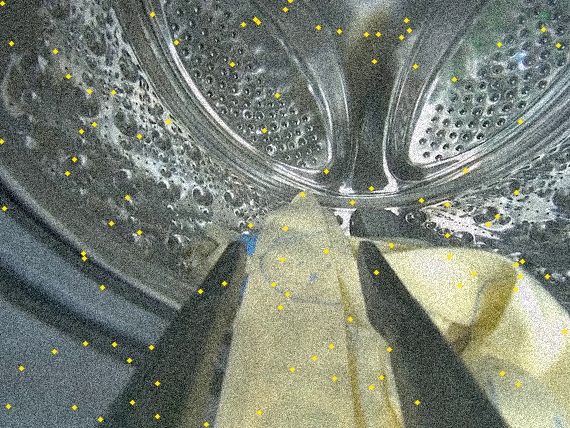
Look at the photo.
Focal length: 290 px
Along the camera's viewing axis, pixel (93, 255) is 11.9 centimeters out.
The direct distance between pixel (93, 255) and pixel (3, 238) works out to 3.2 centimeters.
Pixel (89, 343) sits 11.0 centimeters from the camera.
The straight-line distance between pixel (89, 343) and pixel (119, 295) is 2.0 centimeters.
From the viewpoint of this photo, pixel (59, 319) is 10.3 centimeters away.
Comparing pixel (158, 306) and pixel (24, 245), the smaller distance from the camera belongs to pixel (24, 245).
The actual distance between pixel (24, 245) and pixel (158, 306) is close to 6.0 centimeters.
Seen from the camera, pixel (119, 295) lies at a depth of 12.5 centimeters.
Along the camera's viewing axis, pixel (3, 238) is 8.9 centimeters out.
